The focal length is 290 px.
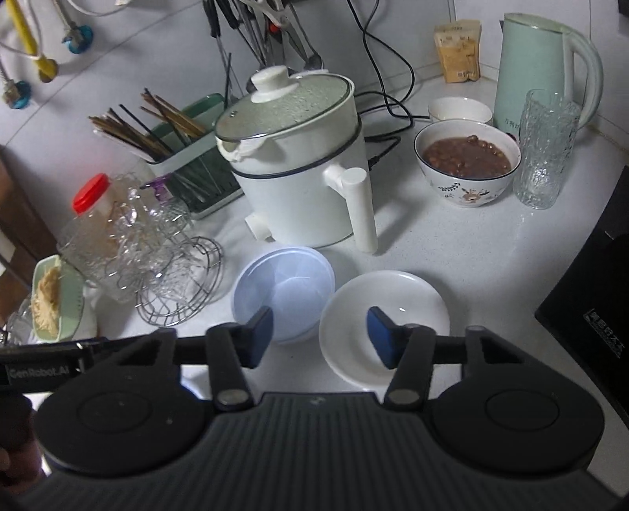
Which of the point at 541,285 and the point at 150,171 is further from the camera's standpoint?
the point at 150,171

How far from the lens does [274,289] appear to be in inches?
14.39

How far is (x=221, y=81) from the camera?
1.539 ft

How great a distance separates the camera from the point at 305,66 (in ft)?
1.44

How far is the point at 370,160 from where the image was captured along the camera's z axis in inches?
17.76

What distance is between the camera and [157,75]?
0.40 m

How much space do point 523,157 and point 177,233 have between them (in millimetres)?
489

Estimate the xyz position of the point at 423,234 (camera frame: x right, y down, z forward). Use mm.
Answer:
(137, -7, 361)

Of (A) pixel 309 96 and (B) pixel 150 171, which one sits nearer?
(A) pixel 309 96

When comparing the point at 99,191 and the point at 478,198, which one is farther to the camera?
the point at 99,191

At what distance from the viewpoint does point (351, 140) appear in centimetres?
30.4

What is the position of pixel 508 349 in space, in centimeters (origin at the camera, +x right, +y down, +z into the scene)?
(5.8, 3.4, 7.1)

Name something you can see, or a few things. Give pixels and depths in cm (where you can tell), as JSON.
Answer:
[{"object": "green kettle", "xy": [543, 67]}, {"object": "black hob", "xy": [590, 315]}, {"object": "white bowl", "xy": [412, 302], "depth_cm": 27.9}, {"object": "pale blue bowl", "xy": [283, 288], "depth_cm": 36.4}, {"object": "white electric cooker", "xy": [302, 166], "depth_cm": 28.8}]

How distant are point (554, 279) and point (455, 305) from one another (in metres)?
0.14

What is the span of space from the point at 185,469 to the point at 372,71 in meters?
0.72

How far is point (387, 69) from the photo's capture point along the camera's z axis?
60.8 cm

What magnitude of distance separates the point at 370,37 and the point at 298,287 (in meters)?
0.57

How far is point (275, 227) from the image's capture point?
1.228 ft
